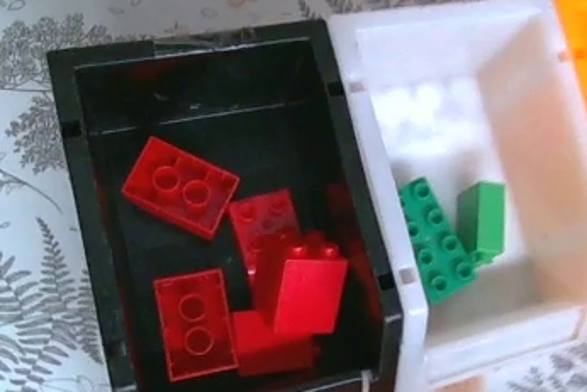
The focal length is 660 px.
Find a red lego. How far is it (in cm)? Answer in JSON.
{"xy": [173, 184], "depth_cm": 32.6}
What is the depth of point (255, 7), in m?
0.38
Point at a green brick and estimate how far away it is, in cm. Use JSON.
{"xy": [445, 265], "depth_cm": 35.4}
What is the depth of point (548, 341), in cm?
35.1
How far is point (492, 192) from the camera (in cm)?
35.7
